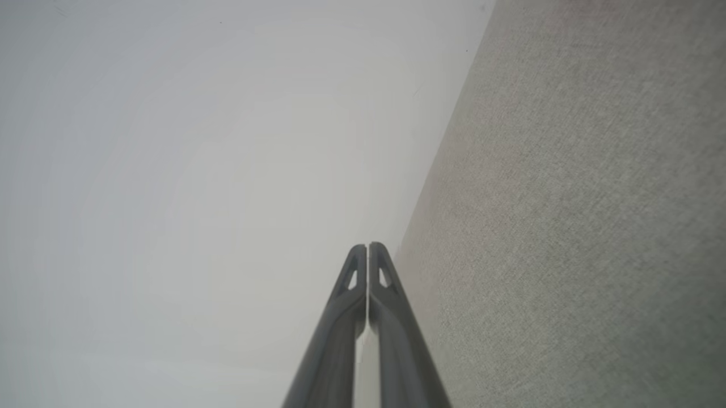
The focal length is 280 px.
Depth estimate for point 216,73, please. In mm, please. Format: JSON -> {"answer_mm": 454}
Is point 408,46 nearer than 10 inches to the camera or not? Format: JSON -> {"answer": false}
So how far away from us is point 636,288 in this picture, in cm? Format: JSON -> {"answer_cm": 12.4}
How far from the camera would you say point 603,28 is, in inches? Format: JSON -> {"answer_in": 6.3}
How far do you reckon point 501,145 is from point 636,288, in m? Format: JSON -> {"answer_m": 0.144}
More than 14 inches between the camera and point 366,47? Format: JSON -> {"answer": true}
